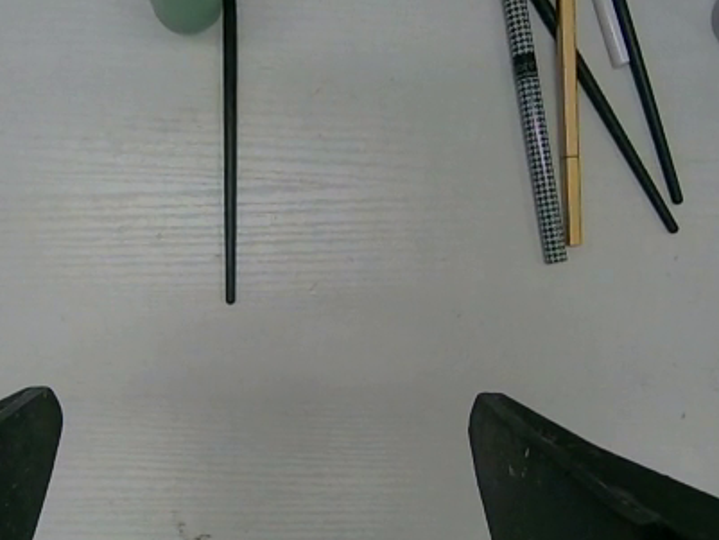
If the robot grabbed at the view's centre and missed the thin black pencil located at (x=545, y=11), which way should the next attempt move, left or right? -> right
Quick one, camera's view: which side of the checkered pencil located at (x=535, y=124) is farther from the gripper, left or right? -> right
With the gripper at the image centre, which of its sides is more likely to bump the checkered pencil located at (x=535, y=124), right or left? -> right
